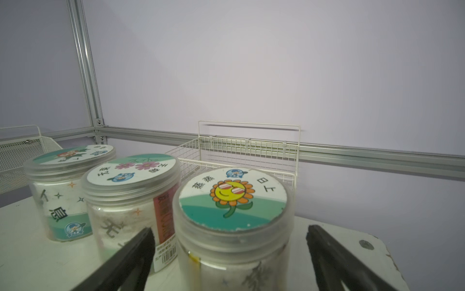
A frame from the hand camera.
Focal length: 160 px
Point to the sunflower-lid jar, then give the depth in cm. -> (232, 201), 10.3 cm
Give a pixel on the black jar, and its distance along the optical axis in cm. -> There isn't a black jar in this view.
